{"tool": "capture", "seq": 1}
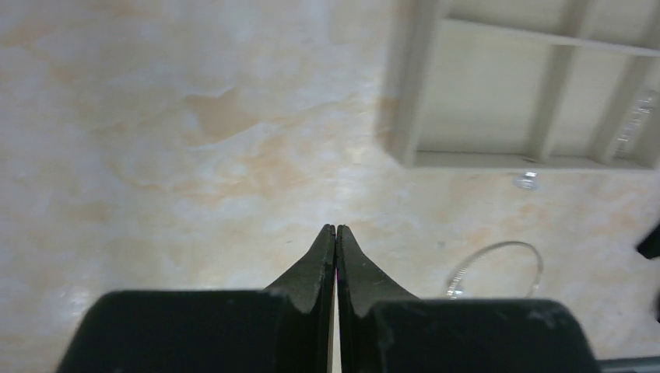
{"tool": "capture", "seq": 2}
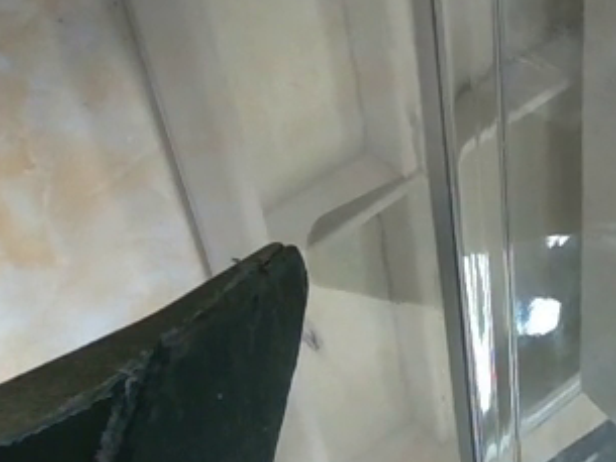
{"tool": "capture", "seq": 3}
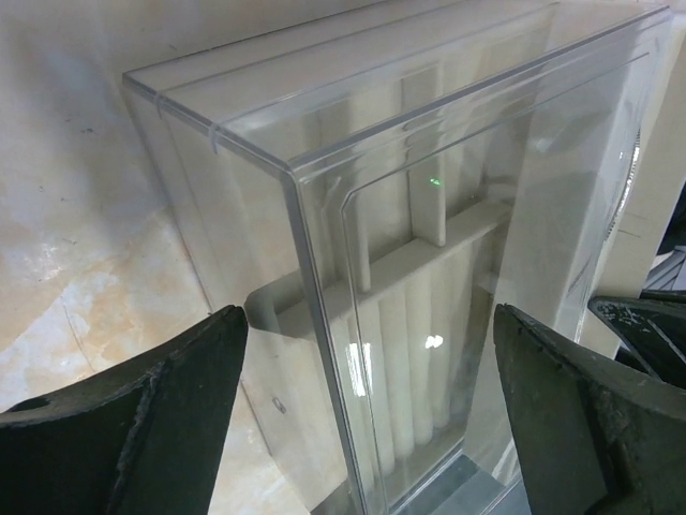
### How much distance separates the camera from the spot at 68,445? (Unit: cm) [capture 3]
Roughly 6.4 centimeters from the viewpoint.

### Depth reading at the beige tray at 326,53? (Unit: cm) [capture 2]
About 21.4 centimeters.

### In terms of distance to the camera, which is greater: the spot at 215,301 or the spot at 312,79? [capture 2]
It's the spot at 312,79.

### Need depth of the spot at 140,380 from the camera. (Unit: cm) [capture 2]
About 9.7 centimeters from the camera.

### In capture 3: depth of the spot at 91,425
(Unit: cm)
Estimated at 6.9 centimeters.

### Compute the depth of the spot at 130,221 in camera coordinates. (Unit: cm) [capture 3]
It's 17.0 centimeters away.

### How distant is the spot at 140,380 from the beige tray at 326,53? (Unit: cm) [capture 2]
It comes to 13.2 centimeters.

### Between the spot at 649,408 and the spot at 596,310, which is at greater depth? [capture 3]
I'd go with the spot at 596,310.

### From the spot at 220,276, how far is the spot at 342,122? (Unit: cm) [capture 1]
About 14.0 centimeters, straight-line.

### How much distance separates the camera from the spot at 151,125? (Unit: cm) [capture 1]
18.5 centimeters from the camera.

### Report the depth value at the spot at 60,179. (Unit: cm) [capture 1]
Somewhere near 18.5 centimeters.

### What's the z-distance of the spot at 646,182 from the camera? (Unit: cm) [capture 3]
24.6 centimeters.

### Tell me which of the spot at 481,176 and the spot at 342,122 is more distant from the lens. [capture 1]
The spot at 481,176 lies farther out.

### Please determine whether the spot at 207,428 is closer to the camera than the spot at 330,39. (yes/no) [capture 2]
Yes.

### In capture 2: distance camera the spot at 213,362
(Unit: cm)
I'd estimate 11.5 centimeters.

